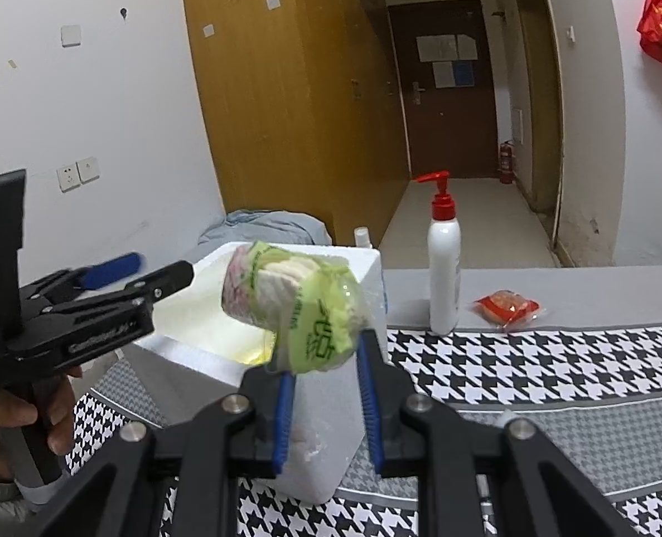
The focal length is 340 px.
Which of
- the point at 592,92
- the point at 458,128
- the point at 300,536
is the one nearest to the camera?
the point at 300,536

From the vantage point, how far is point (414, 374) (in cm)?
36.9

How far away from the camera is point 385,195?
2599 mm

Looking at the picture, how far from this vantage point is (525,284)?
471mm

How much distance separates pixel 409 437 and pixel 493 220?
9.091 ft

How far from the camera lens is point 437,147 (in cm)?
354.5

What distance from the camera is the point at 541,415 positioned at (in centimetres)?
27.4

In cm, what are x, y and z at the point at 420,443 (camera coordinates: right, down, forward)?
(2.1, 4.1, 7.1)

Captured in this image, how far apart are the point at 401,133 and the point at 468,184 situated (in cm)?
90.4

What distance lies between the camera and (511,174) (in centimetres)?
318.4

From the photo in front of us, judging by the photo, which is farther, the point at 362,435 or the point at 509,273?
the point at 509,273

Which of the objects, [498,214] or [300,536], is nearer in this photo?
[300,536]

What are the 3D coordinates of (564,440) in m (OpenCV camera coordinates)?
(0.222, 0.167, 0.238)

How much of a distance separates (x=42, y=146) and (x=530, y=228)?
2.883 metres

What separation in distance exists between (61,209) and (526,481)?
1.274 meters

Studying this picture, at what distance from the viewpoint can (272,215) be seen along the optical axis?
159.3 cm

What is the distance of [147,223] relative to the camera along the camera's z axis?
1.250m

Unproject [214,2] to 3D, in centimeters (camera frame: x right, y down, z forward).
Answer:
(-54.4, -123.5, 116.7)

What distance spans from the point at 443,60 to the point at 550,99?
1476 mm

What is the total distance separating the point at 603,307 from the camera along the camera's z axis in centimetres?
37.6

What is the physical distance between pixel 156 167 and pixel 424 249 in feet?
5.638

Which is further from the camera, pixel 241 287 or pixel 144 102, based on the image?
pixel 144 102

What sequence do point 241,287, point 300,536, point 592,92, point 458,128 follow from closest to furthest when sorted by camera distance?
point 241,287 < point 300,536 < point 592,92 < point 458,128
